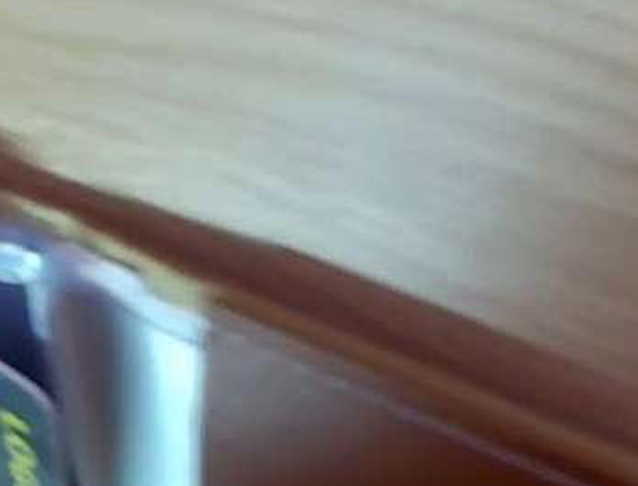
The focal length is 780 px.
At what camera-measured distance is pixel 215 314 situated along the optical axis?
0.066 m

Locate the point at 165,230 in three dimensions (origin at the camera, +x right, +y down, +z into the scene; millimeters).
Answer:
(-13, -1, 67)

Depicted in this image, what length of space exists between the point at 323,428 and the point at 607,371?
0.026 metres

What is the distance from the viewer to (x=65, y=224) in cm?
7.3

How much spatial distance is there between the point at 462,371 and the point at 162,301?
0.027 meters

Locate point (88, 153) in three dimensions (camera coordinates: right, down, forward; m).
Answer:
(-0.021, -0.008, 0.068)

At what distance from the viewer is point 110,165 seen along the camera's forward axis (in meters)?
0.067

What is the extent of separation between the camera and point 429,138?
0.167ft

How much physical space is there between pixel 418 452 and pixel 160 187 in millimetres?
31

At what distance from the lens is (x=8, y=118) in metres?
0.072

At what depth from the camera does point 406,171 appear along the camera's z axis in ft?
0.174

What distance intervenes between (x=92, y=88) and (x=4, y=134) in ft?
0.049

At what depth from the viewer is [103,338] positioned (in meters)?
0.073

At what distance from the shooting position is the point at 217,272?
0.066 meters

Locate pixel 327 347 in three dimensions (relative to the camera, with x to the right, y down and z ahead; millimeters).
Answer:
(1, 8, 63)

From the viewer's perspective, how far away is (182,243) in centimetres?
6.7
